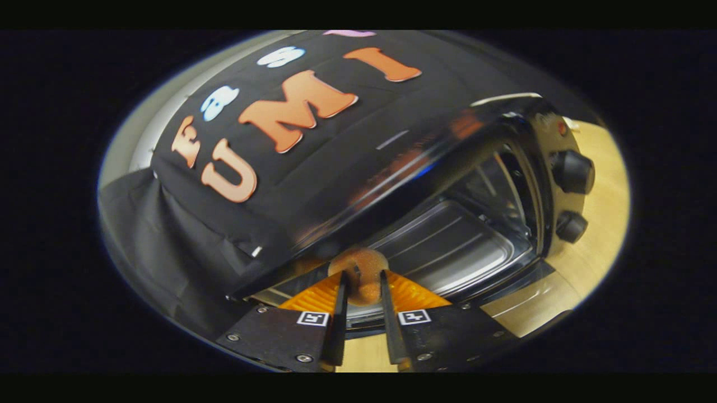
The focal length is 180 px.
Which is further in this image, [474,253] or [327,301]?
[474,253]

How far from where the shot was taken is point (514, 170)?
88 mm

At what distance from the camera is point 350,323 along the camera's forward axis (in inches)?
7.15

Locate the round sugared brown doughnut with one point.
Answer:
(358, 274)

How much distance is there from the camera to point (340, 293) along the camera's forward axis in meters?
0.11

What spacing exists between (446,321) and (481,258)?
11.1 cm

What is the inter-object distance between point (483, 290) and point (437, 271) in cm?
5.7

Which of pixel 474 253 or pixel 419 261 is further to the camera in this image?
pixel 419 261

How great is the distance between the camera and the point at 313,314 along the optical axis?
7.4 centimetres

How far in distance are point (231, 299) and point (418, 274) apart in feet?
0.78

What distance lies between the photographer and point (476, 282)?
13.3 centimetres

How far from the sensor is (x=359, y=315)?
7.18 inches

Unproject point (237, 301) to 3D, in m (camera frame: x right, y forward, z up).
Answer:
(-0.160, 0.161, -0.134)

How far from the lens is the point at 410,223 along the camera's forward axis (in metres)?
0.29

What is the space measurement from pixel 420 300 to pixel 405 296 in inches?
0.42

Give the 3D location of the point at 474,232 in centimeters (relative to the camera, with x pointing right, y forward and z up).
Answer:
(12.4, 17.7, -3.0)

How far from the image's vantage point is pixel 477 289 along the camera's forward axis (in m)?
0.13

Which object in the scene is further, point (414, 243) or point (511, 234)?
point (414, 243)
